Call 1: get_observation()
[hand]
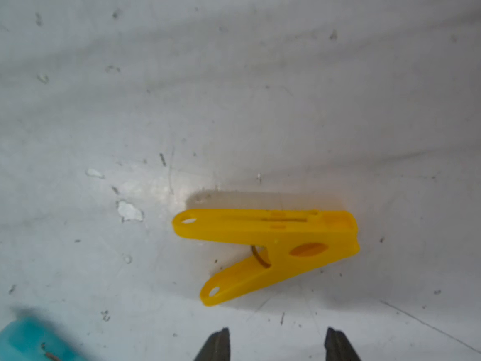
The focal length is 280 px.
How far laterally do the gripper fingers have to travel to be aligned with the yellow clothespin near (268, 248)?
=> Left: 4 mm
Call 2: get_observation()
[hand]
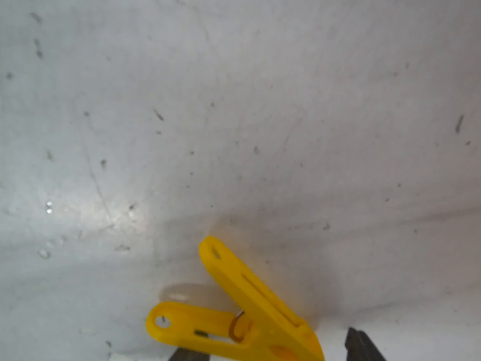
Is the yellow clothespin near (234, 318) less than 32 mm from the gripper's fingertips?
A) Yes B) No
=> A
